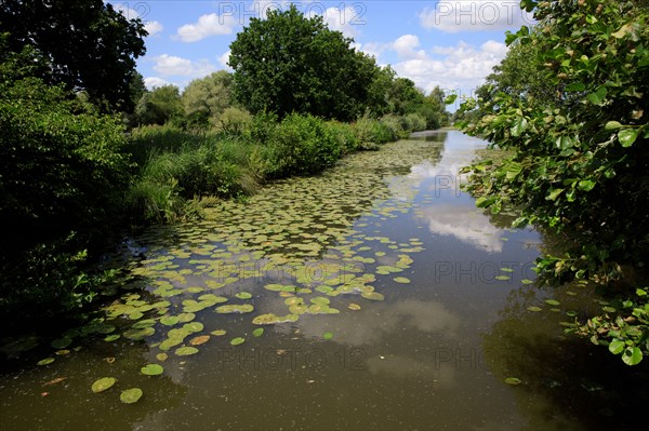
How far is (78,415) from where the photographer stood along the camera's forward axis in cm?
250

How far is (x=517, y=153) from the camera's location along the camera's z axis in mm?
2201

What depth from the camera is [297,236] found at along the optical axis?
621 cm

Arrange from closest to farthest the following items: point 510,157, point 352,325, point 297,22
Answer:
point 510,157, point 352,325, point 297,22

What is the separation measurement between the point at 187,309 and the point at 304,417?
1835mm

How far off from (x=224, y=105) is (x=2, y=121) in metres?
50.2

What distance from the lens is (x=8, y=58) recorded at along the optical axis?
17.6 feet

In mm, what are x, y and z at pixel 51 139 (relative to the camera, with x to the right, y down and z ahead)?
(-2710, -751, 3840)

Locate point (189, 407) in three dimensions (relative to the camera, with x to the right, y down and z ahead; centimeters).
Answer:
(-90, 128, 258)

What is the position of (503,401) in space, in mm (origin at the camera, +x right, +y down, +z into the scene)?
(1212, 1259, 2619)

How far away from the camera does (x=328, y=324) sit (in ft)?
11.8

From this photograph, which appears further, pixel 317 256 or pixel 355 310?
pixel 317 256

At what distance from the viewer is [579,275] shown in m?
2.15

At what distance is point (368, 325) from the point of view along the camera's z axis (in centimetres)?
356

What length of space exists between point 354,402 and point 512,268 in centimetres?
323

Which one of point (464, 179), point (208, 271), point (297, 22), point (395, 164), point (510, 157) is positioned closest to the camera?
point (510, 157)

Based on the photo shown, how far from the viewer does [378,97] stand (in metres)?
36.7

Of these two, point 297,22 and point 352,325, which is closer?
point 352,325

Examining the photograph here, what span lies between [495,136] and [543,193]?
0.43 m

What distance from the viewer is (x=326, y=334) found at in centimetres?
343

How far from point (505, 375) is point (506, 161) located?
1.71m

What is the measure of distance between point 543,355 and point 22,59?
8008 mm

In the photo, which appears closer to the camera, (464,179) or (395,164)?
(464,179)
